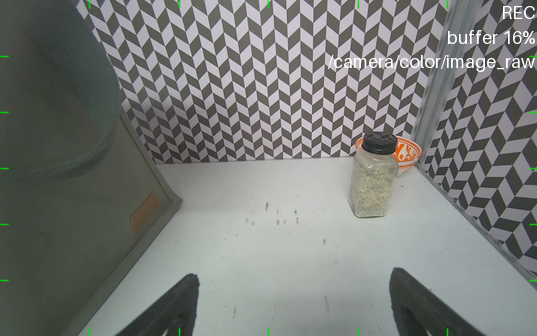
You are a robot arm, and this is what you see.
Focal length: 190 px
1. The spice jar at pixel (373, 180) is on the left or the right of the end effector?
right
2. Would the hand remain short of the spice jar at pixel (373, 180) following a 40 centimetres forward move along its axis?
No
